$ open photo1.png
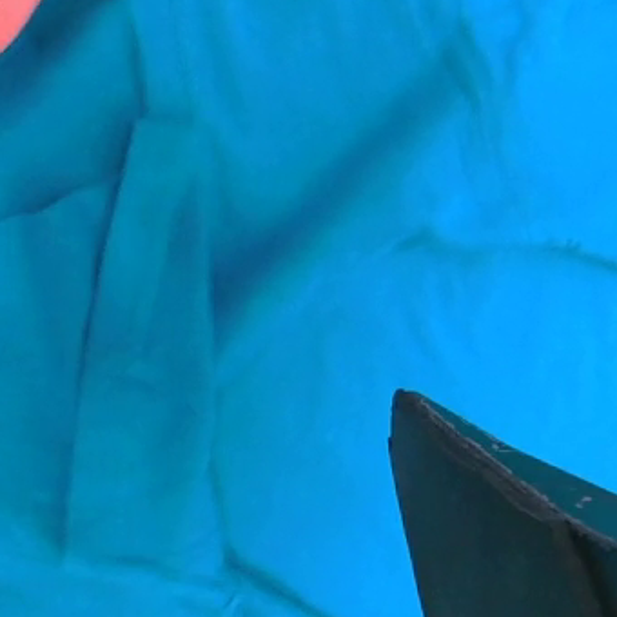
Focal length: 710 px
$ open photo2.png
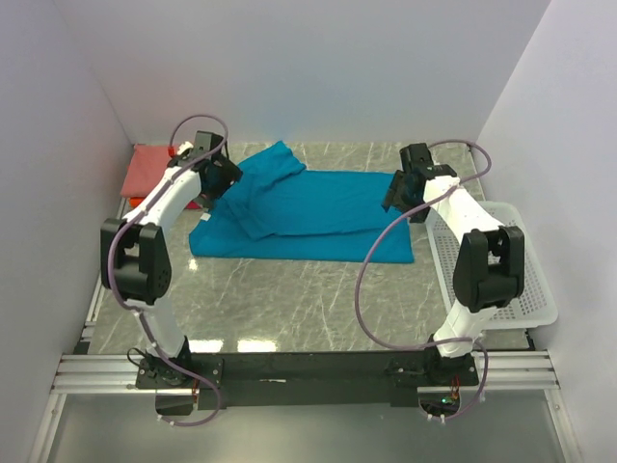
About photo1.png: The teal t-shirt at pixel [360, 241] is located 0.152 meters from the end effector's fingertips.
